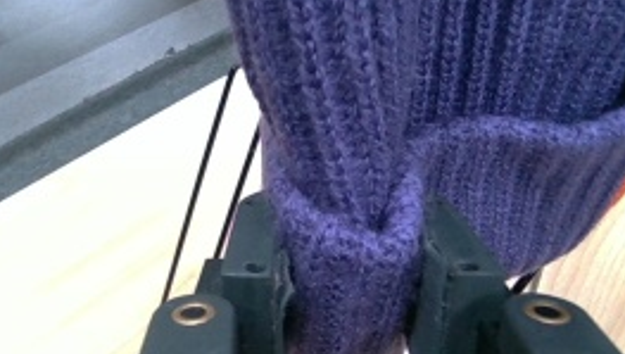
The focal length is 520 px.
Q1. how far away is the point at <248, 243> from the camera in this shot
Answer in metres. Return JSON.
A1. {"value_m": 0.081}

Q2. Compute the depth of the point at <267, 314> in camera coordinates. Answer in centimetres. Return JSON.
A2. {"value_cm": 7.3}

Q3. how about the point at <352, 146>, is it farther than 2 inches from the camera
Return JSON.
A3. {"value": true}

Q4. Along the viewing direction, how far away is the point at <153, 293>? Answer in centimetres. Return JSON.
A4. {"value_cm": 35.5}

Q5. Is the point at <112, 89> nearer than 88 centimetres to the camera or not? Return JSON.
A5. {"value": false}

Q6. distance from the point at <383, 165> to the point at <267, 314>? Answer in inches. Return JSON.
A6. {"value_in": 1.1}

